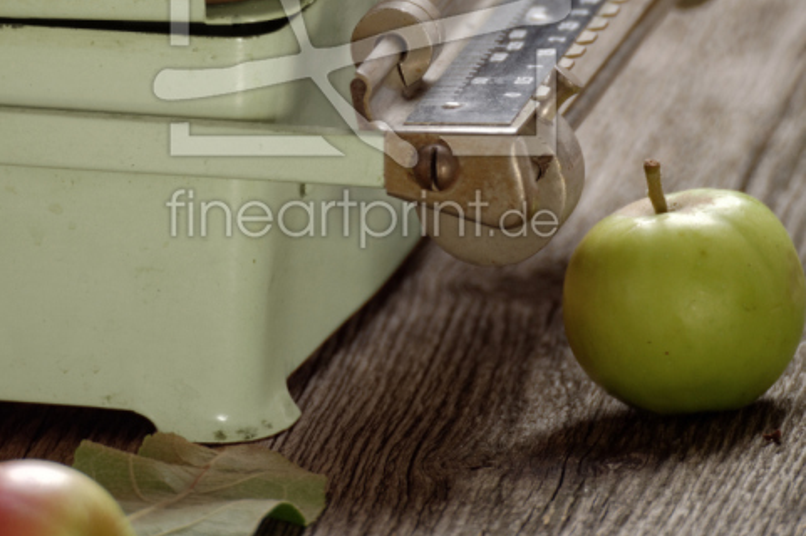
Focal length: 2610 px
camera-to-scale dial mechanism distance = 66.7 cm
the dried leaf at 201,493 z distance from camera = 61.9 cm
